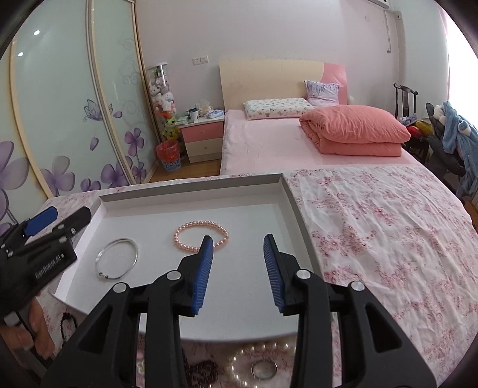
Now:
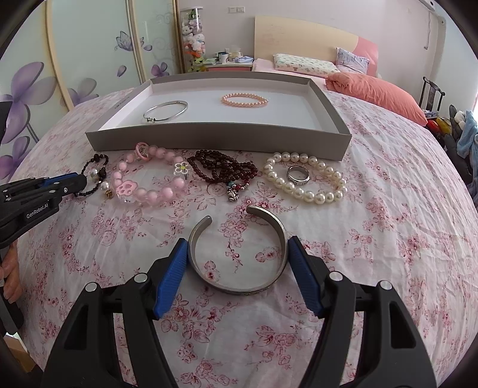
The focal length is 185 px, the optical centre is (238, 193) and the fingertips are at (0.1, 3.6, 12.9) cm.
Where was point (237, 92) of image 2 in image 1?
[193, 218]
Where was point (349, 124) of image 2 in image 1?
[337, 241]
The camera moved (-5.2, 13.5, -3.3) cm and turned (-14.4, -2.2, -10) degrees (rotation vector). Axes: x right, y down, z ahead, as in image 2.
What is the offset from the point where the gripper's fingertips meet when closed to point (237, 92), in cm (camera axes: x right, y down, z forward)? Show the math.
In image 1: (193, 218)
Lens distortion: too large to triangulate
Estimated depth ≈ 28.9 cm
Right of the camera ≈ -0.1 cm
Down from the camera ≈ -17.8 cm
Offset = (right, down, depth) - fingertips = (-0.1, -17.8, 28.9) - (0.1, 3.6, 12.9) = (-0.2, -21.4, 16.0) cm
Is that point where the fingertips would close? no
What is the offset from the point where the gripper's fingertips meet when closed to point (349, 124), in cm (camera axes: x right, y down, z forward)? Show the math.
In image 1: (337, 241)
Lens distortion: too large to triangulate
Estimated depth ≈ 23.5 cm
Right of the camera ≈ 17.2 cm
Down from the camera ≈ -10.7 cm
Offset = (right, down, depth) - fingertips = (17.2, -10.7, 23.5) - (0.1, 3.6, 12.9) = (17.1, -14.3, 10.6) cm
Is that point where the fingertips would close? no
